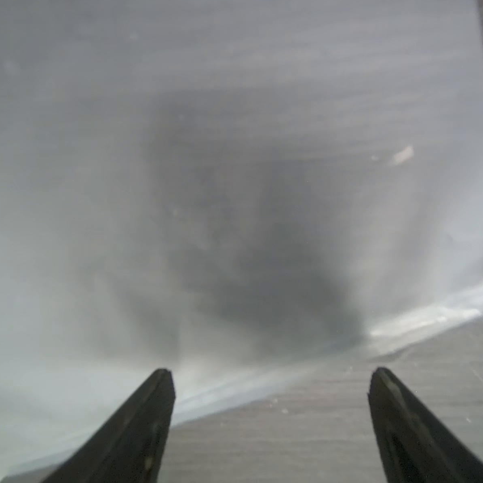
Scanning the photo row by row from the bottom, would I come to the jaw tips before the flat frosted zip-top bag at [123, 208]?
Yes.
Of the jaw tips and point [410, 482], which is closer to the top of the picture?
The jaw tips.
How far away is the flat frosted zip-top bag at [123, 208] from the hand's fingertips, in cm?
7 centimetres.
